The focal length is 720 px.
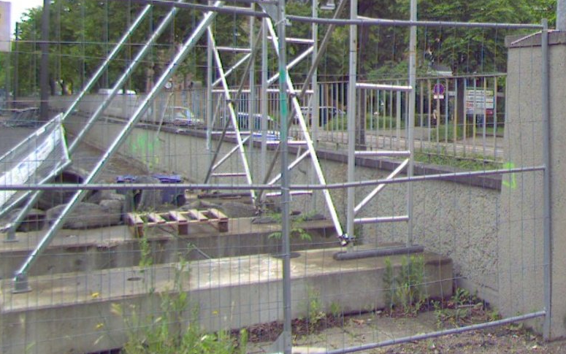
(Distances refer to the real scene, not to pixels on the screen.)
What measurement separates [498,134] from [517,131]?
21 cm

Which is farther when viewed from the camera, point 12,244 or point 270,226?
point 270,226

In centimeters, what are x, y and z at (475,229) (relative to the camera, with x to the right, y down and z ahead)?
(143, 38, 523)

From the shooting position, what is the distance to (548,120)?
14.3 ft

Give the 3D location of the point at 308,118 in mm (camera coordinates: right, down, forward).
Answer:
(282, -577, 7468)

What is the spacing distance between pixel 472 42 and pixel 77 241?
3417cm

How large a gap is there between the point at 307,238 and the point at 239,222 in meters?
0.65

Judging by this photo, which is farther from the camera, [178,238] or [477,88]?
[178,238]

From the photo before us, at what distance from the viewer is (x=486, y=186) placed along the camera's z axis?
509 centimetres

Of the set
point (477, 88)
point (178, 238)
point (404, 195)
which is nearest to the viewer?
point (477, 88)

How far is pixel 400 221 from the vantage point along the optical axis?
5812mm

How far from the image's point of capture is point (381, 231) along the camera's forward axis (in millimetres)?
6650

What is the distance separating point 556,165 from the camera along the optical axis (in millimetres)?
4364

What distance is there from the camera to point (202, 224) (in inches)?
272

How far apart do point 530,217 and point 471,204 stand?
0.79 m

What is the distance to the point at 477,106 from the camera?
5381mm

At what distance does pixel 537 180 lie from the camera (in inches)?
173

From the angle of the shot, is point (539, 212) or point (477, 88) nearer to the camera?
point (539, 212)

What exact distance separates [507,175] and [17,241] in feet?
12.8

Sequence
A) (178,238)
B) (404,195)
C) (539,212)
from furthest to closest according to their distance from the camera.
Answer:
(178,238) > (404,195) > (539,212)

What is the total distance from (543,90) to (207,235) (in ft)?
11.5

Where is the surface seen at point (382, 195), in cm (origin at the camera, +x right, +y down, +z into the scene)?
(93, 17, 665)

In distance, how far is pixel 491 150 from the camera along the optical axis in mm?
5219
